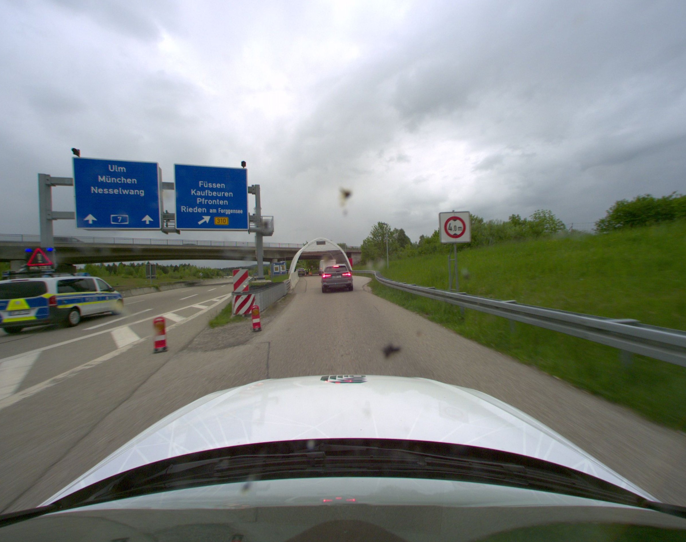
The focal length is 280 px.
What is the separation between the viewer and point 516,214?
4058 cm

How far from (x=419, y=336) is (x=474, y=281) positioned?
493cm

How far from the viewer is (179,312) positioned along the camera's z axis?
13.0 m

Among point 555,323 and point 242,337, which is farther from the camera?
point 242,337

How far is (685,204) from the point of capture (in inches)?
569

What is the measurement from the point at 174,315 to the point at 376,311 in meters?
8.77

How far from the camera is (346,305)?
11456 mm

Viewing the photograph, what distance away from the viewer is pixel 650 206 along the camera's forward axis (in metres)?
15.9

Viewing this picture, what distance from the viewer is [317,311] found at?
1043 centimetres

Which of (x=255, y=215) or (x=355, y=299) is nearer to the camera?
(x=355, y=299)

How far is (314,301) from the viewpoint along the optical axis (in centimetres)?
1382

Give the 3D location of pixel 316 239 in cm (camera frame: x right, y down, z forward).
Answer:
(-470, -550, 4882)

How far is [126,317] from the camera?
12.2 meters

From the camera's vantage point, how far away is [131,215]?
2017 cm

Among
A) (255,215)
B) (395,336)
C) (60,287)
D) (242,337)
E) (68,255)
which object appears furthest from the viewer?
(68,255)

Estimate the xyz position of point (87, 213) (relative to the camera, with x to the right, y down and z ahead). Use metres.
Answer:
(-18.11, -4.03, 19.40)

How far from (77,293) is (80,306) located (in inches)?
18.6

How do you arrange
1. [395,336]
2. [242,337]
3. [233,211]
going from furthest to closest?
[233,211]
[242,337]
[395,336]

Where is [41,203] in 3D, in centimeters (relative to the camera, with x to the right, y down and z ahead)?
(-2170, -479, 1966)

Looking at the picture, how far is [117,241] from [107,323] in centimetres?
4518

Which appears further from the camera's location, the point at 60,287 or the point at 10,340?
the point at 60,287

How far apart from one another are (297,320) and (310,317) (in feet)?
1.79

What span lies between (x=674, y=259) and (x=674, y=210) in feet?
46.9
